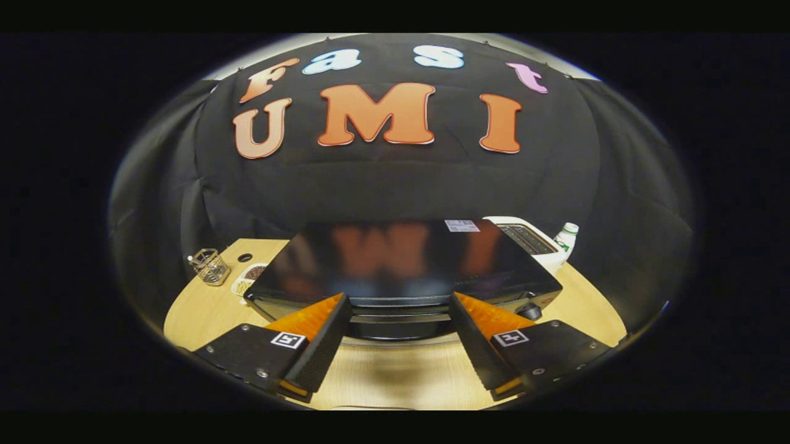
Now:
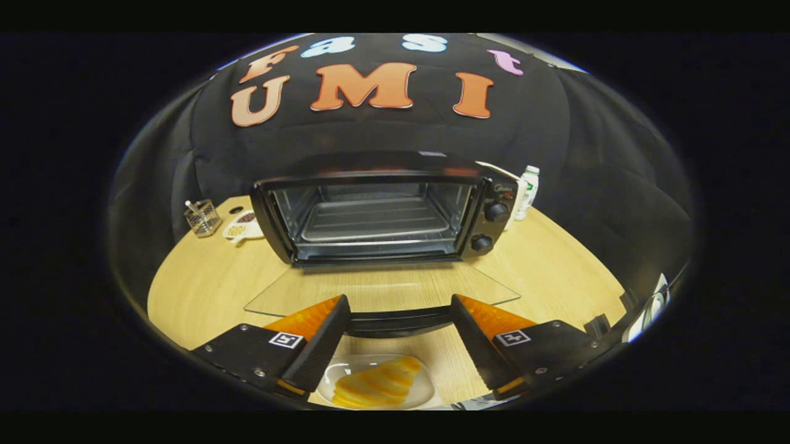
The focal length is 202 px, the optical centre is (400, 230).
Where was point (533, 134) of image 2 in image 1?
[563, 168]
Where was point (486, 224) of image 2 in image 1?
hidden
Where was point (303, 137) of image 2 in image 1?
[314, 177]
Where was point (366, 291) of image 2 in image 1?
[381, 376]
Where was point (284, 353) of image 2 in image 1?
on the gripper
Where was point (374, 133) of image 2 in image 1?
[392, 175]
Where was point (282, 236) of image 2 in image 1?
hidden
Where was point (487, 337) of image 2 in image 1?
on the gripper
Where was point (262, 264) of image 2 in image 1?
hidden
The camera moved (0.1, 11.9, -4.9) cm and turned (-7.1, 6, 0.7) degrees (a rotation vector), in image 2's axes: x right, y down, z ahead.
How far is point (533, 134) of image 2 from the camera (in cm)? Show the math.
In image 1: (563, 168)
Lens distortion: too large to triangulate
Depth ≈ 64.0 cm
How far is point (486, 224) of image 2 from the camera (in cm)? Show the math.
In image 1: hidden, so can't triangulate
Depth ≈ 28.3 cm
